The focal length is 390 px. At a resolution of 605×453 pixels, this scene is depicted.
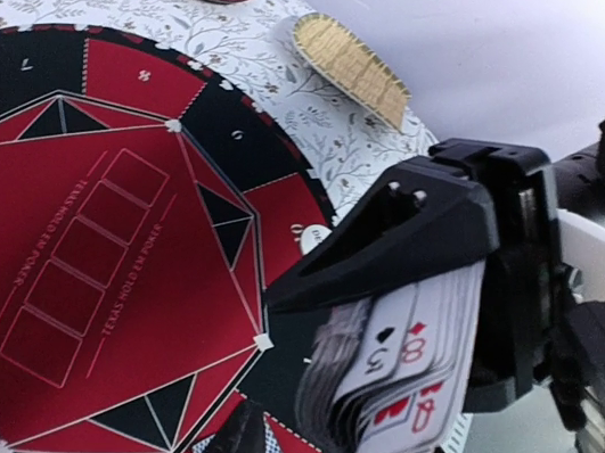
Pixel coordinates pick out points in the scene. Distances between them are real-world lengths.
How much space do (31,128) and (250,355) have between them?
246 millimetres

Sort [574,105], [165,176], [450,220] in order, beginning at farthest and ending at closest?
[574,105] > [165,176] > [450,220]

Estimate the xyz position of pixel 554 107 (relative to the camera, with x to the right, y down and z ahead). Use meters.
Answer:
(0.442, -0.210, 0.562)

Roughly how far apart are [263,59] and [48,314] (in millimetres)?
380

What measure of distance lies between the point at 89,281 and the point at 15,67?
203mm

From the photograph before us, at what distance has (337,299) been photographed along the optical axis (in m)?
0.122

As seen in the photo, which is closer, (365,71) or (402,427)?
(402,427)

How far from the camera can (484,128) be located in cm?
65.0

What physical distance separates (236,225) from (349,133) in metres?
0.232

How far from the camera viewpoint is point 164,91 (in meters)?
0.340

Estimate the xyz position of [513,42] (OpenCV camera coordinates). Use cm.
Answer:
(35.3, -31.1, 53.8)

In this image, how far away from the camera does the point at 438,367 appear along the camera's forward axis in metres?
0.079

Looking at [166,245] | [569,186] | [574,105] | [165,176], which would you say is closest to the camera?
[569,186]

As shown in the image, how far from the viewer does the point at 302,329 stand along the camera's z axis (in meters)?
0.315

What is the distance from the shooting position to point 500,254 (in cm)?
11.3

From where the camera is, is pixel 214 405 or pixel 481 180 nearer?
pixel 481 180

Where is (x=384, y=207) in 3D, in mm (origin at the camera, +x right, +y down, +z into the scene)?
(32, -7, 149)

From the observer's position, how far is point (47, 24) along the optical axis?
28.8 cm

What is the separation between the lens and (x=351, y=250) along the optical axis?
145 millimetres

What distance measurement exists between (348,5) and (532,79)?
1.182ft

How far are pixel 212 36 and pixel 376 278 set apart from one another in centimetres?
40.8

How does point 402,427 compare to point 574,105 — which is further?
point 574,105

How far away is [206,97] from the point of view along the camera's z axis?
0.367 meters
